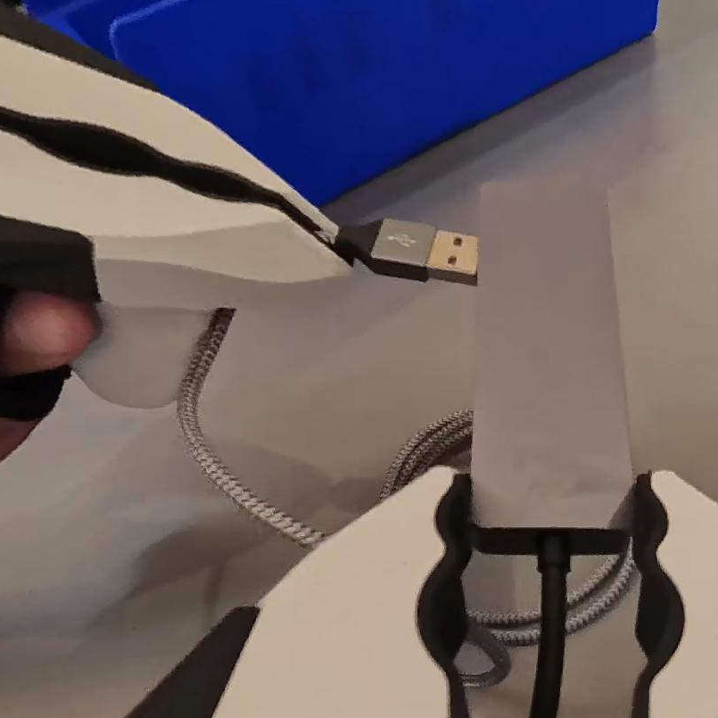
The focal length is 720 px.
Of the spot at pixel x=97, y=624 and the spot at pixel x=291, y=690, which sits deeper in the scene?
the spot at pixel x=97, y=624
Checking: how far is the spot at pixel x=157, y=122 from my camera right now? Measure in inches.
roughly 8 in
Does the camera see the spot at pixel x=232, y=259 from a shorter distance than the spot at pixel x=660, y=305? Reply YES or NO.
YES
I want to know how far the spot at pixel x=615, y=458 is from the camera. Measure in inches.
roughly 5 in
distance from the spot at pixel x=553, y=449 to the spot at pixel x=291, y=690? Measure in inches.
roughly 3 in
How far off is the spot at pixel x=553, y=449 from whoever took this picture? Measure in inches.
roughly 5 in
